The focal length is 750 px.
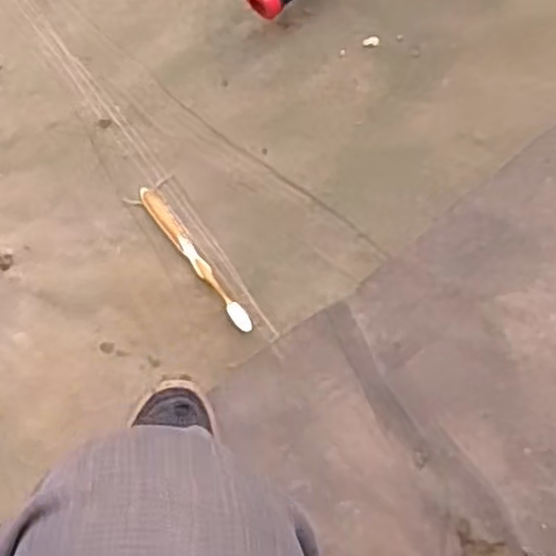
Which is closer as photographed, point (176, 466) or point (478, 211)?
point (176, 466)

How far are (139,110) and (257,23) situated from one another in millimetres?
156

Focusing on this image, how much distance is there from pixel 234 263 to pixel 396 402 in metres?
0.21

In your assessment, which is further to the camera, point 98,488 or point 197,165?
point 197,165

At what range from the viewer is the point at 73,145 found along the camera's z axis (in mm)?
761

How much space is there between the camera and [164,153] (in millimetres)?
769

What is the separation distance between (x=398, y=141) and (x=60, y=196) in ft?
1.15

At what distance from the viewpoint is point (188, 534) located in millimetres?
260

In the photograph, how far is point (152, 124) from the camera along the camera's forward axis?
770 mm

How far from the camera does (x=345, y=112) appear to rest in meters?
0.79

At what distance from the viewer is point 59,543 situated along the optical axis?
264 mm

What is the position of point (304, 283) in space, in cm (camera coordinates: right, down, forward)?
(2.5, 0.5, 75.4)

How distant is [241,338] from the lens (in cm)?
73.4

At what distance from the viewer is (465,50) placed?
31.62 inches

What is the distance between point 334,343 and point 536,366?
190 millimetres

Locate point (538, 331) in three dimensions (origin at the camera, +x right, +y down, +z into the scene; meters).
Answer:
(0.248, 0.051, 0.755)

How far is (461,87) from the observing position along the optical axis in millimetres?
798

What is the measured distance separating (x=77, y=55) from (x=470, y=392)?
0.52 meters

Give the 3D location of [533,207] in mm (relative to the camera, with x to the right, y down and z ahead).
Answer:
(253, -71, 784)

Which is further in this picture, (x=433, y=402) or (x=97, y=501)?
(x=433, y=402)

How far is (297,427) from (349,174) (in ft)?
0.85
